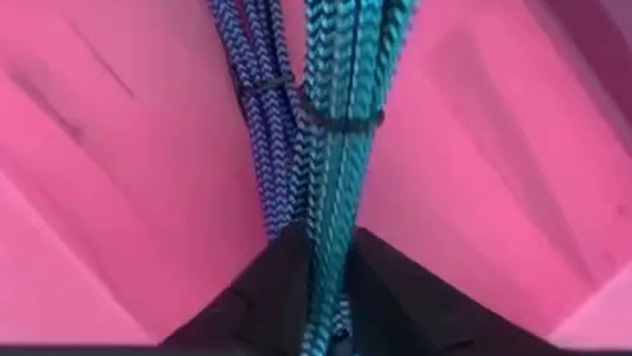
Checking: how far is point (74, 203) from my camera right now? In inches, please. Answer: 5.8 in.
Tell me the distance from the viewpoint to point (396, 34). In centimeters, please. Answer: 8.2 cm.
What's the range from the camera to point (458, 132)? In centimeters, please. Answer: 16.8 cm.
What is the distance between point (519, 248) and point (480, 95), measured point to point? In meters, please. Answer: 0.054 m.
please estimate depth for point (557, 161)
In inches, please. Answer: 6.9 in.
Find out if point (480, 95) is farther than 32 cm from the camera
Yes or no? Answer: No.
